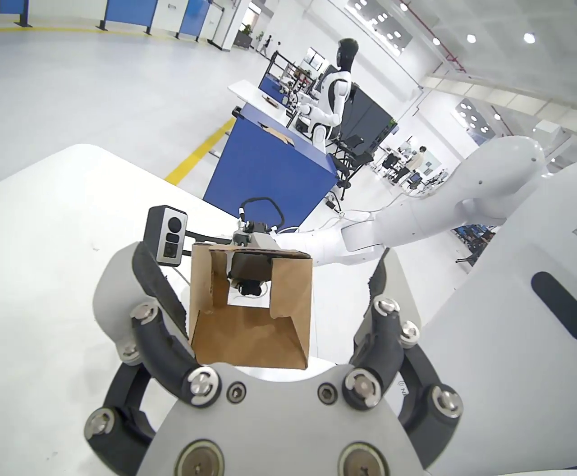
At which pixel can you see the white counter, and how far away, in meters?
(67, 203), 0.429 meters

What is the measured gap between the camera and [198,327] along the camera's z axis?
0.473 ft

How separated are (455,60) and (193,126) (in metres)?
6.600

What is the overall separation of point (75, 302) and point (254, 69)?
6.517 m

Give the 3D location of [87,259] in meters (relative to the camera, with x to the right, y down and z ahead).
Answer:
(-0.362, 0.029, 0.386)

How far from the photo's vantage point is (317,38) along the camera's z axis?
5.123 meters

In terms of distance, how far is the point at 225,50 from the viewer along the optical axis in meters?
5.399

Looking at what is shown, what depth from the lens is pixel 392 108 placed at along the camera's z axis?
18.583ft

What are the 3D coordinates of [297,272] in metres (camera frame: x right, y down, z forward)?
(0.011, 0.019, 0.146)

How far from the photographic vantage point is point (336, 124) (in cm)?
206.5

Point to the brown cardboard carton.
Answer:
(251,310)

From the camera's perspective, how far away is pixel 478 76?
15.343 feet

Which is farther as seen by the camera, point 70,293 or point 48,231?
point 48,231

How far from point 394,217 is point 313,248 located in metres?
0.180

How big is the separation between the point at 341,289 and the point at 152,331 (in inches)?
80.30

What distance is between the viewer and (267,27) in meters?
5.138

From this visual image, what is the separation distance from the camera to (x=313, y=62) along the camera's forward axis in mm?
5303

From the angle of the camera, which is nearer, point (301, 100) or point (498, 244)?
point (498, 244)

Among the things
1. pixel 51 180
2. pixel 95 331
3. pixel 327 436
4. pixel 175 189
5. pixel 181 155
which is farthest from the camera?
pixel 181 155
